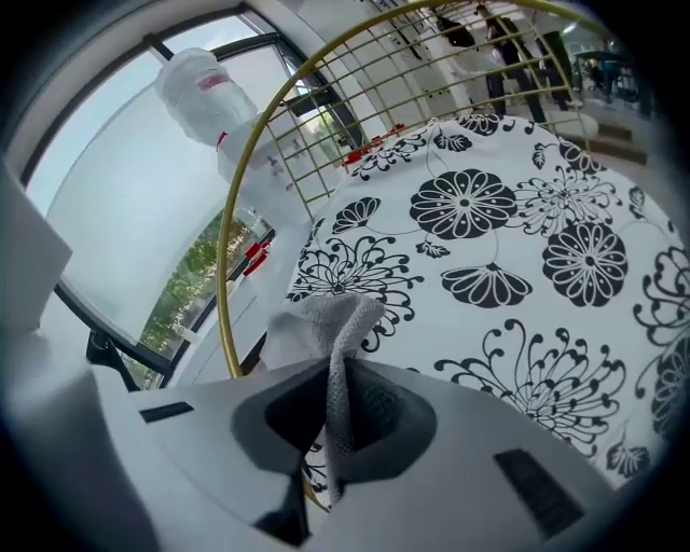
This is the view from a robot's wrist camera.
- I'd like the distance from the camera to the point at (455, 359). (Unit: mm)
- 99 mm
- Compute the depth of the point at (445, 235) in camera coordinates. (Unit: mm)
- 142 mm
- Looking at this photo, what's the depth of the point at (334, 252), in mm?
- 203 mm
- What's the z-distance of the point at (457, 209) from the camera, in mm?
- 139 mm
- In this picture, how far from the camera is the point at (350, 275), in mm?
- 181 mm
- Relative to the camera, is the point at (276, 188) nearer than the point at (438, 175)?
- no
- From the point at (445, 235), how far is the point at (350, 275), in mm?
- 108 mm
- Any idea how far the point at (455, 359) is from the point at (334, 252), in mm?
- 167 mm
